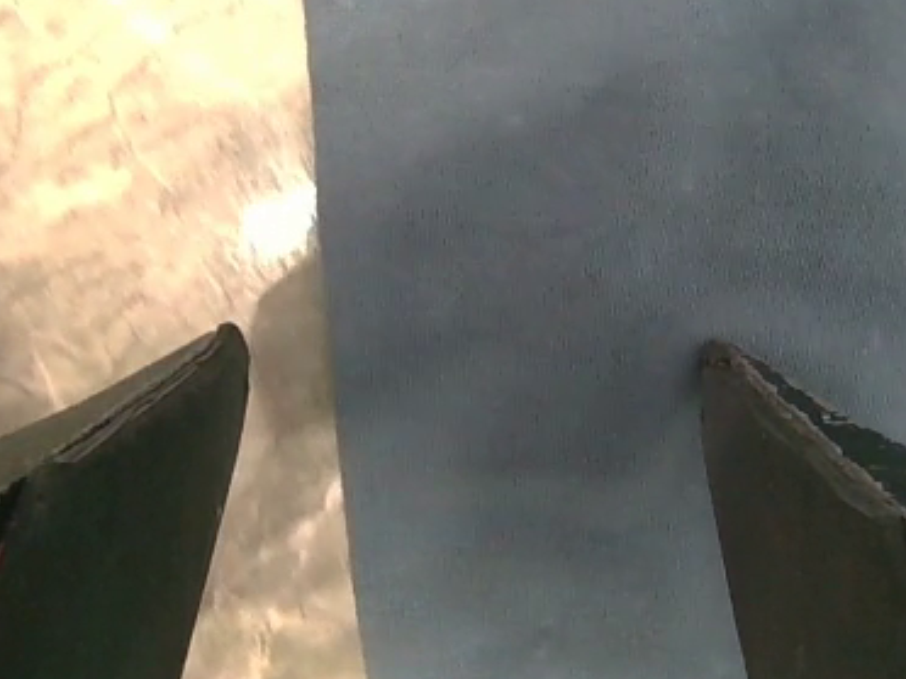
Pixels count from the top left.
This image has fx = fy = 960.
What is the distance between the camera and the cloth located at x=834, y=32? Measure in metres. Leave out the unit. 0.14
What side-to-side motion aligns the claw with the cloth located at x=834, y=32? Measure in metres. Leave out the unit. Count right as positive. 0.05
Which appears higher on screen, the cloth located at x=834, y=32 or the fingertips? the cloth located at x=834, y=32
